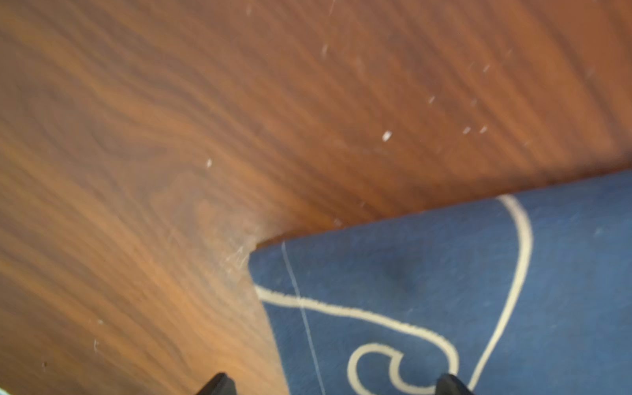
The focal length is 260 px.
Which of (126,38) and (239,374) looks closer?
(126,38)

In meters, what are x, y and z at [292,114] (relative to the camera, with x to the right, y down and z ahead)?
(-0.010, -0.035, 0.124)

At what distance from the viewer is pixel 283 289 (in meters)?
0.129

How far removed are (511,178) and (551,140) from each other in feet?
0.080

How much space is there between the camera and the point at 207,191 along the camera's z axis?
130 mm

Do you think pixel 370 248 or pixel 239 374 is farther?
pixel 239 374

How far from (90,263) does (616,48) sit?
265mm

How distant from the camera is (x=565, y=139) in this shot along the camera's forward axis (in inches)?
4.82

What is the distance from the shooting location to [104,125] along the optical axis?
0.126 m

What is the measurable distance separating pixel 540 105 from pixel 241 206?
148mm

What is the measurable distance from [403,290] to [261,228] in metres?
0.075

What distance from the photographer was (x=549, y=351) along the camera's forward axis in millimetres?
127

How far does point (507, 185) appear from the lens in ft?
0.414

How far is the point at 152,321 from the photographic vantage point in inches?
5.51

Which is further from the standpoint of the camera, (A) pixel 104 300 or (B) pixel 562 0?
(A) pixel 104 300

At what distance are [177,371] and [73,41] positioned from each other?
0.154m

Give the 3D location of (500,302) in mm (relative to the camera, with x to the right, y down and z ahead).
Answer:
(92, 49, 124)

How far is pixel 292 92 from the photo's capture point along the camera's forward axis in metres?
0.123

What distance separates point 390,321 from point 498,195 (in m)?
0.080

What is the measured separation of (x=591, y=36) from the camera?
116 mm

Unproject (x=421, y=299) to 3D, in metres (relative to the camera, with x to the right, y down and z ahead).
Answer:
(0.053, 0.048, 0.126)
